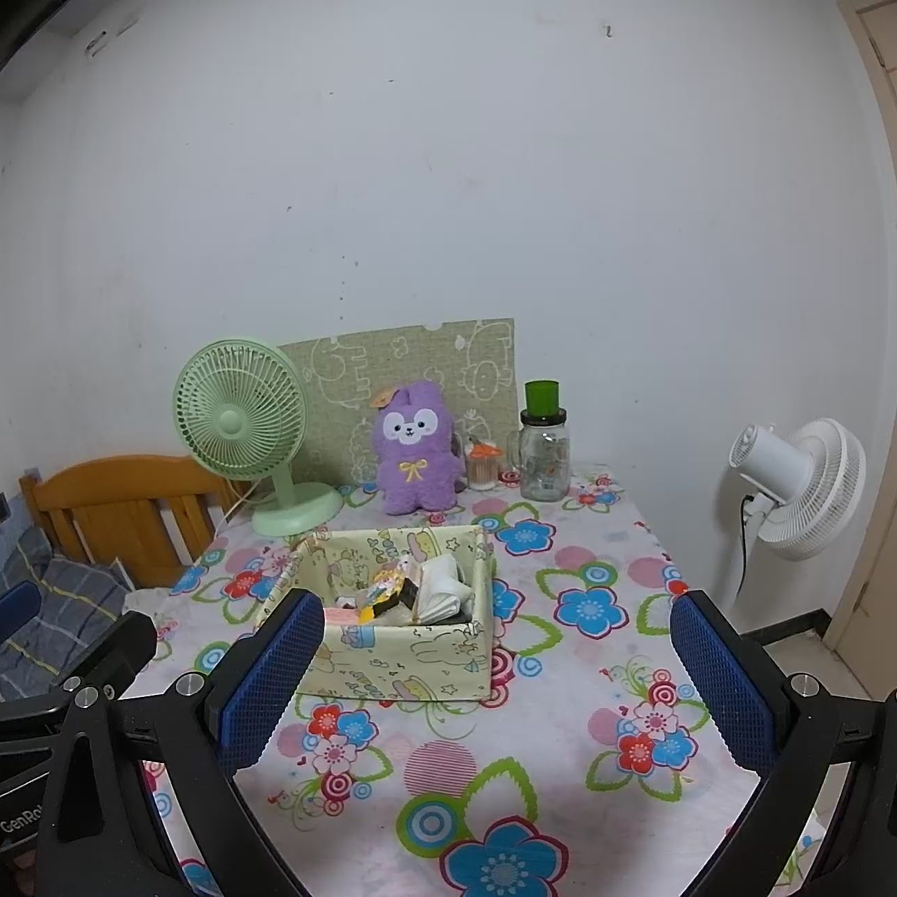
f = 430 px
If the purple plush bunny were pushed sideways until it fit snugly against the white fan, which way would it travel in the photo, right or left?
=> right
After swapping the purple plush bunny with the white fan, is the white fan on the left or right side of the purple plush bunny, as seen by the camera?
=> left
